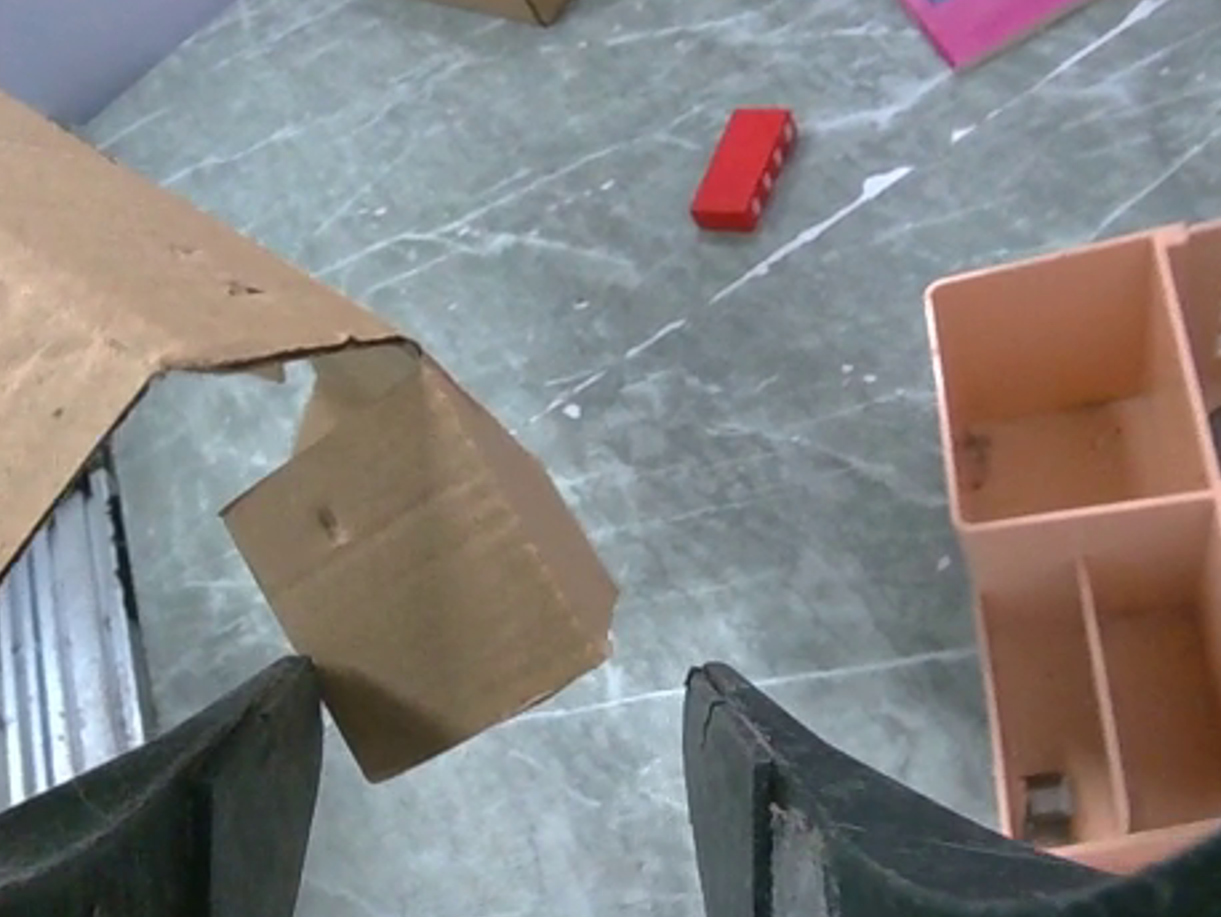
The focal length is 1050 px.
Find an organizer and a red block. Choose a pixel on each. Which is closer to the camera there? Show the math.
Organizer: pixel (1142, 409), depth ≈ 35.7 cm
Red block: pixel (755, 142), depth ≈ 47.0 cm
Depths: 35.7 < 47.0
Answer: organizer
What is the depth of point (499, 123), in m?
0.576
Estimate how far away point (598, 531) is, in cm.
44.1
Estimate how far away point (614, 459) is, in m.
0.453
